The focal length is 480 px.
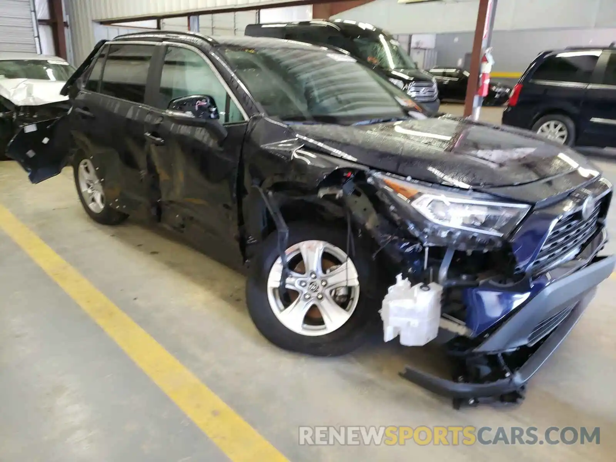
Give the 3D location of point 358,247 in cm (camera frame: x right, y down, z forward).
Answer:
(24, 8, 227)

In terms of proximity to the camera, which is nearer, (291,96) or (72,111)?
(291,96)

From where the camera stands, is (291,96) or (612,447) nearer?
(612,447)

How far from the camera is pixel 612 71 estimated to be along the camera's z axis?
23.3 feet

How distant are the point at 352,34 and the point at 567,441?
798 cm

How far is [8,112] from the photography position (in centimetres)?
660

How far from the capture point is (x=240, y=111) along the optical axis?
2693 mm

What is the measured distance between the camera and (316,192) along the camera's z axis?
2285 mm

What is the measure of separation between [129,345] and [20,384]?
21.0 inches

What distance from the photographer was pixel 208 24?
14.5 m

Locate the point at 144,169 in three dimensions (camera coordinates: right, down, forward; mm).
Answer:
(-1185, -449, 3480)

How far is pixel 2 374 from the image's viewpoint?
241 centimetres

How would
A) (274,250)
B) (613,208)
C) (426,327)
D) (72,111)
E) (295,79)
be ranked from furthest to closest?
(613,208)
(72,111)
(295,79)
(274,250)
(426,327)

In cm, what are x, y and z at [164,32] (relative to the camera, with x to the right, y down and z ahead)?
(-104, -144, 347)

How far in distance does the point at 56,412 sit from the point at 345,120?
2.07 m

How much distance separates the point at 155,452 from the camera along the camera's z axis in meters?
1.95

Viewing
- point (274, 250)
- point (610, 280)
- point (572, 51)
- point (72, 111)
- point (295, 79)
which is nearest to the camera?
point (274, 250)

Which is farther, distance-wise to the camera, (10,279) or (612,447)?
(10,279)

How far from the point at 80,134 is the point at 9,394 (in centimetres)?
257

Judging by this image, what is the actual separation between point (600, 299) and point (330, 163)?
2.37 meters

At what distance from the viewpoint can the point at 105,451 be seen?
195cm

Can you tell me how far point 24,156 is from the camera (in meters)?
4.59

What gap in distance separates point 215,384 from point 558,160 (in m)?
1.99
